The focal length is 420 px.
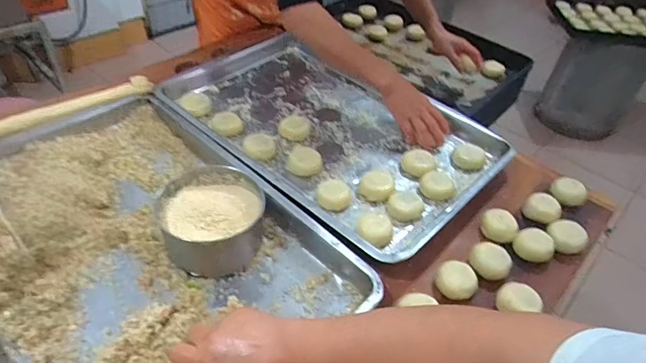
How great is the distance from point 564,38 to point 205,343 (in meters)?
2.14

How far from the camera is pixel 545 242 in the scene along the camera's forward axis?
0.63 meters

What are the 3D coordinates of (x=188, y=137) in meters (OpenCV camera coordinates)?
(-0.239, -0.078, 0.752)

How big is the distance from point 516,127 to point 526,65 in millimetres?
1068

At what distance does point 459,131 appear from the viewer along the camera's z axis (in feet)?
2.76

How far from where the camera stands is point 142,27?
2.33m

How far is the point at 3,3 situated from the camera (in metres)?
1.39

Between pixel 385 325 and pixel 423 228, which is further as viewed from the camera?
pixel 423 228

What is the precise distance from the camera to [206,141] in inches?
28.71

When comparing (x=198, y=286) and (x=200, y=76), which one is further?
(x=200, y=76)

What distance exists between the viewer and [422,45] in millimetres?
1281

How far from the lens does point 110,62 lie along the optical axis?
2226mm

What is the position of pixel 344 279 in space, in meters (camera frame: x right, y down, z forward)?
(0.030, 0.135, 0.583)

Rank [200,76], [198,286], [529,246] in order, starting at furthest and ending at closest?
[200,76], [529,246], [198,286]

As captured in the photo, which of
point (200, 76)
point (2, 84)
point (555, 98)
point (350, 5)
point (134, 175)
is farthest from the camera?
point (555, 98)

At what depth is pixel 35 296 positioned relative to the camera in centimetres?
51.6

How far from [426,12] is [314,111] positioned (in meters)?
0.45

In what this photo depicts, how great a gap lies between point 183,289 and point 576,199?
2.109 feet

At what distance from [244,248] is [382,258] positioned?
191mm

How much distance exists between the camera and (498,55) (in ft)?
4.09

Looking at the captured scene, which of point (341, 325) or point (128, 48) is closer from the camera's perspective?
point (341, 325)

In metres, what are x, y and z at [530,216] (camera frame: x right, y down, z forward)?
(0.343, 0.057, 0.696)

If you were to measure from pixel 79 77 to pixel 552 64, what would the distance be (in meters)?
2.41
